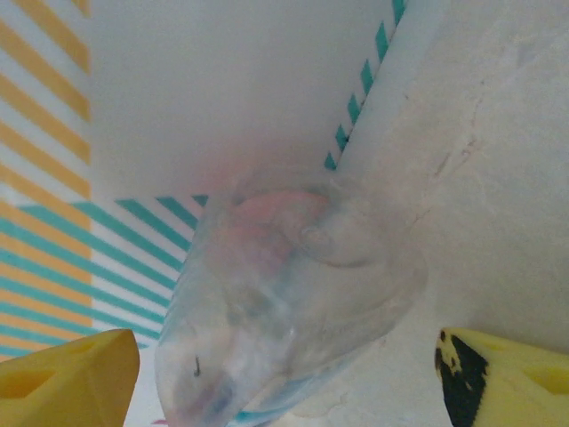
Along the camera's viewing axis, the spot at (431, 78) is ninety-six millimetres out.
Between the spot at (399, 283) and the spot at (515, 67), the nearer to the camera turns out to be the spot at (515, 67).
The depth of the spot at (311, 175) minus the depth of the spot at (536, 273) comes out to fifty millimetres.
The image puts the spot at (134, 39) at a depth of eighty-three millimetres.
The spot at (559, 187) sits seventy-five millimetres from the camera.
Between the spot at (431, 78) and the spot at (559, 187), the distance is forty-two millimetres.
